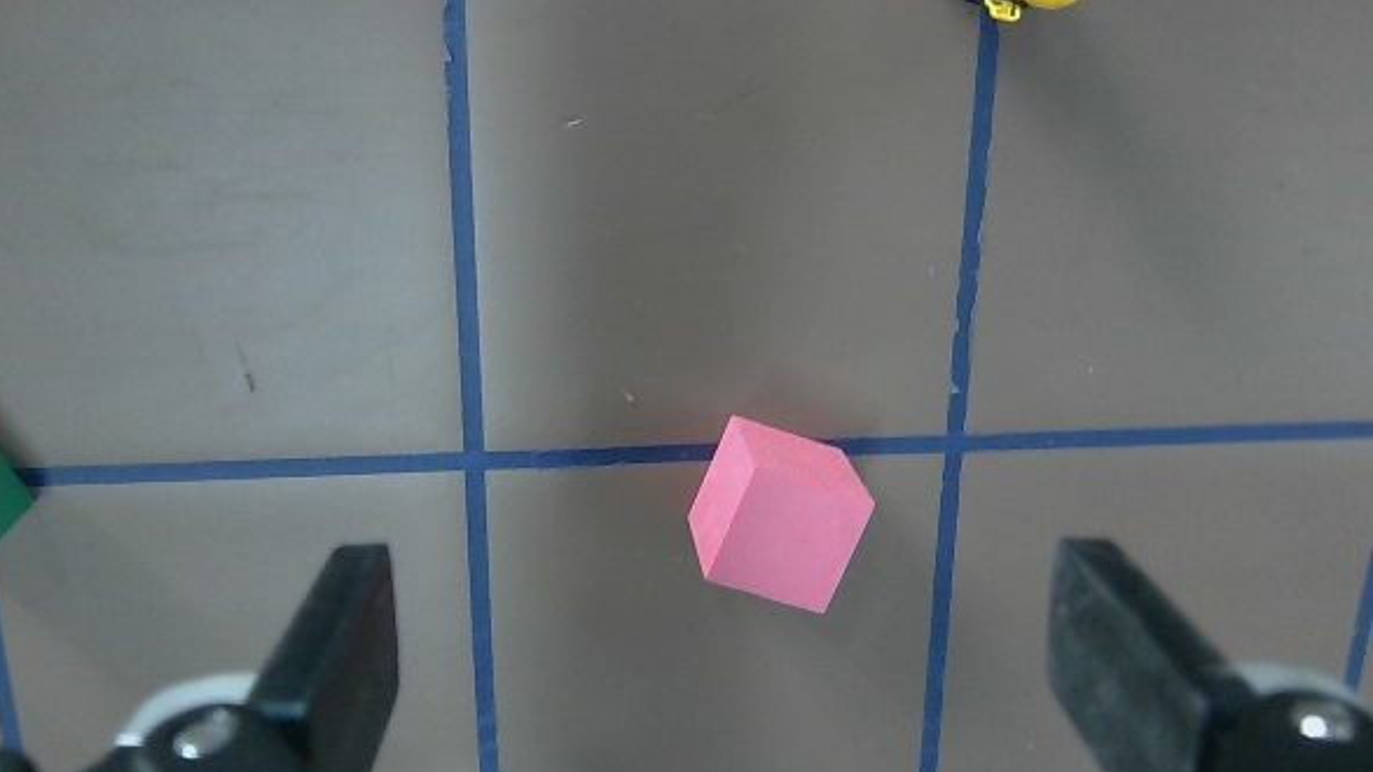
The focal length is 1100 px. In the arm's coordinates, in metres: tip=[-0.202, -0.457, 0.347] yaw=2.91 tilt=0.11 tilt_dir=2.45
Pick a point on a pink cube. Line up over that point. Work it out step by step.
Pink cube: at (782, 508)
Spot straight below the gripper: (610, 187)
Gap right in the picture ≈ 0.069 m
Gap up in the picture ≈ -0.133 m
Picture right, in the arm's axes = (cos(yaw), sin(yaw)) = (cos(2.91), sin(2.91)) = (-0.973, 0.230)
Picture up, in the arm's axes = (-sin(yaw), cos(yaw)) = (-0.230, -0.973)
Move = gap right · picture right + gap up · picture up = 0.069 · (-0.973, 0.230) + (-0.133) · (-0.230, -0.973) = (-0.037, 0.145) m
Goal = tip + move = (-0.202, -0.457) + (-0.037, 0.145) = (-0.239, -0.312) m
Length of the move = √((-0.037)² + 0.145²) = 0.150 m
Lined up before the move (within 0.02 m)? 0.150 ≥ 0.02, so no
